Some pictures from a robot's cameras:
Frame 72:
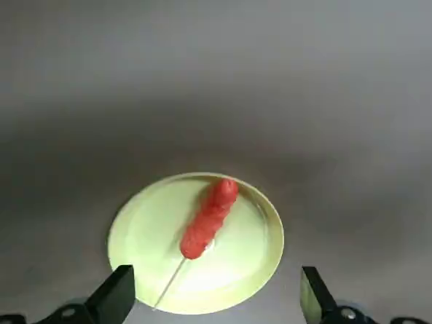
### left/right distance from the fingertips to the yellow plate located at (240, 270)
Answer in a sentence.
My estimate is 13mm to the right.

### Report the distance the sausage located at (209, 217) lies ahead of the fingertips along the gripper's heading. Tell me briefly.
Approximately 128mm.

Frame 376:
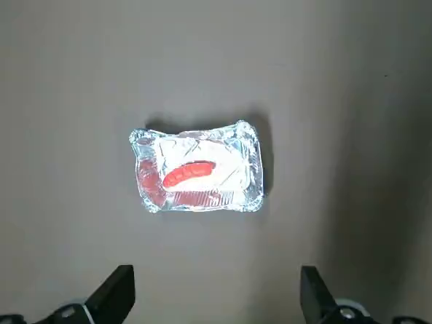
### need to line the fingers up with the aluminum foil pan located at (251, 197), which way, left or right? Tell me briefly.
Right, judging by the image.

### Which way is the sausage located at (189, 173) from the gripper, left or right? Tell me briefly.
From what I can see, left.

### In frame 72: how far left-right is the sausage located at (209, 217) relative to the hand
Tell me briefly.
Approximately 19mm to the left.

